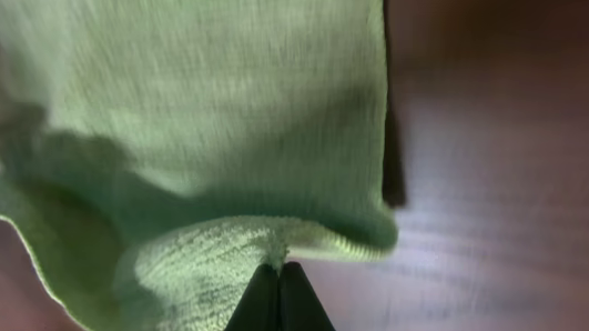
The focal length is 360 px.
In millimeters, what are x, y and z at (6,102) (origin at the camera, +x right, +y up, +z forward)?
(-193, 42, 227)

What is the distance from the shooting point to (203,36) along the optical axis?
5.62 inches

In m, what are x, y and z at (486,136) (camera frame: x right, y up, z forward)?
(0.063, 0.010, 0.121)

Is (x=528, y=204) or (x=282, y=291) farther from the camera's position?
(x=528, y=204)

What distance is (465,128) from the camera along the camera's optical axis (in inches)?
4.83

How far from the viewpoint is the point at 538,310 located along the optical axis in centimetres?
14.0

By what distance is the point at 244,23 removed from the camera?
134 millimetres

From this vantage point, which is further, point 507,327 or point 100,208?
point 100,208

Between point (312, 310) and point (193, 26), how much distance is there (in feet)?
0.396

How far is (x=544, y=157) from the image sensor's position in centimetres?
11.7

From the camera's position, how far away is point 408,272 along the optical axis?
157 millimetres

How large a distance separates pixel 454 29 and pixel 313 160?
0.068 metres

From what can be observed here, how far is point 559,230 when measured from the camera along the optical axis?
0.125 metres

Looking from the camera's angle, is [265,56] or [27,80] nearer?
[265,56]

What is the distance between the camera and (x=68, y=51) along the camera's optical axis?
0.585 feet

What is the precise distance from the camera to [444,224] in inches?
5.54

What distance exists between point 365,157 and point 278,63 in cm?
4.9

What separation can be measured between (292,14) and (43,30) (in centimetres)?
14.7

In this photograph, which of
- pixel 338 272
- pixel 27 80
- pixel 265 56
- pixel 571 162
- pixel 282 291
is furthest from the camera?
pixel 27 80

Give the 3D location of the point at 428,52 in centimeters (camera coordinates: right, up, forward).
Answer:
(4.3, 3.6, 11.7)

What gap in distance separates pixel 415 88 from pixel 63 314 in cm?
39.7

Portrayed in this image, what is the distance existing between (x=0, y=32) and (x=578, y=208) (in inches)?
11.53

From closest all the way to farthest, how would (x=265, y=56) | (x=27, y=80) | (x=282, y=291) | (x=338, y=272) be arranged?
(x=282, y=291), (x=265, y=56), (x=338, y=272), (x=27, y=80)
